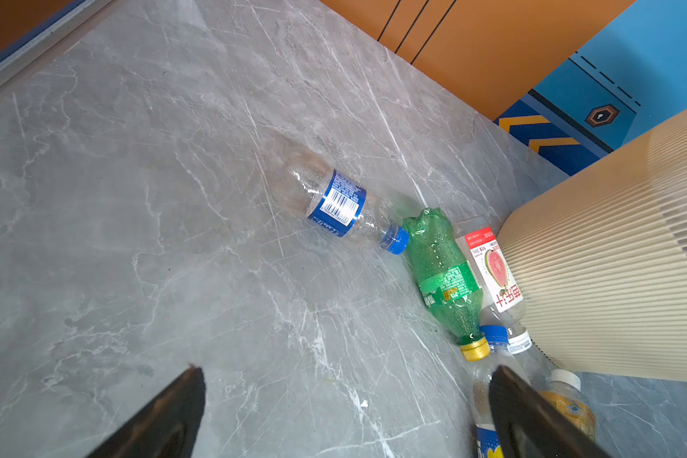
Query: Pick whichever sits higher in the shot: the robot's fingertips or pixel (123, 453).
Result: the robot's fingertips
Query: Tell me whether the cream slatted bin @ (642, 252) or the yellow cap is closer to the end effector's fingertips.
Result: yellow cap
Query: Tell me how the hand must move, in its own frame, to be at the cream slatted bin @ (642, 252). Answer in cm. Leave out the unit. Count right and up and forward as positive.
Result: [27, -6, 16]
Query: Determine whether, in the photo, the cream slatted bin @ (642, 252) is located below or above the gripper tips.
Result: above
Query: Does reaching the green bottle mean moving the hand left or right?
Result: right
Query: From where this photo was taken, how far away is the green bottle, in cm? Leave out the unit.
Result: 32
